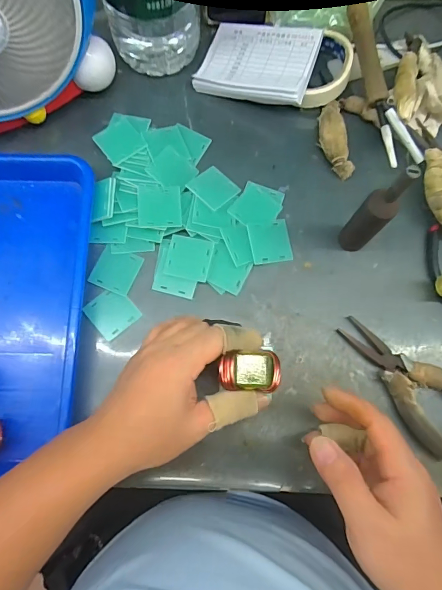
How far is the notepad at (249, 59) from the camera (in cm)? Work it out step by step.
Opposite edges: (204, 58), (313, 68)
Real span ≈ 13.0 cm
Apparent span = √((313 − 204)² + (68 − 58)²) = 109 px
Focal length ≈ 390 px
Depth = focal length × real span ÷ apparent span = 390 × 13.0 ÷ 109 = 46.5 cm
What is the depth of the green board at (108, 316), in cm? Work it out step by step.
Opposite edges: (94, 327), (129, 298)
Real span ≈ 4.8 cm
Apparent span = √((129 − 94)² + (327 − 298)²) = 45 px
Depth = focal length × real span ÷ apparent span = 390 × 4.8 ÷ 45 = 41.6 cm
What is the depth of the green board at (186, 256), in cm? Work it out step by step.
Opposite edges: (166, 254), (210, 264)
Real span ≈ 4.8 cm
Apparent span = √((210 − 166)² + (264 − 254)²) = 45 px
Depth = focal length × real span ÷ apparent span = 390 × 4.8 ÷ 45 = 41.6 cm
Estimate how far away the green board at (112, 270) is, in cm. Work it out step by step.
Opposite edges: (128, 253), (110, 292)
Real span ≈ 4.6 cm
Apparent span = √((128 − 110)² + (292 − 253)²) = 43 px
Depth = focal length × real span ÷ apparent span = 390 × 4.6 ÷ 43 = 41.7 cm
